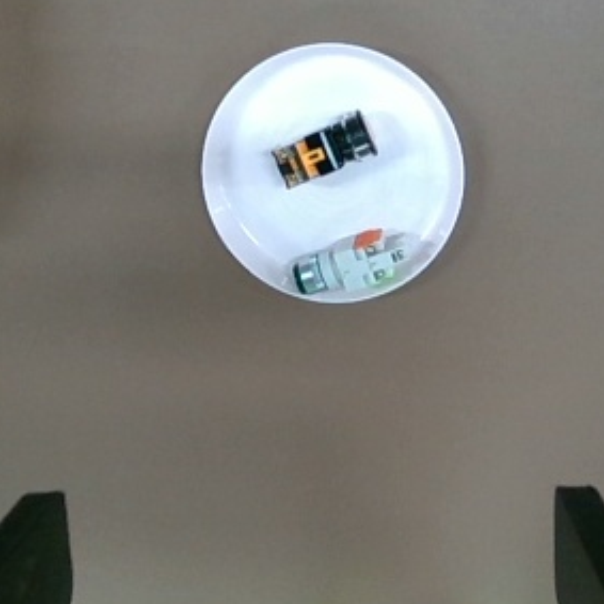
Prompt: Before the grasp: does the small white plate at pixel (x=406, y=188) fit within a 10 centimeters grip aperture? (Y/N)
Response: N

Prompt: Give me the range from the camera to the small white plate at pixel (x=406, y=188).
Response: 58.4 centimeters.

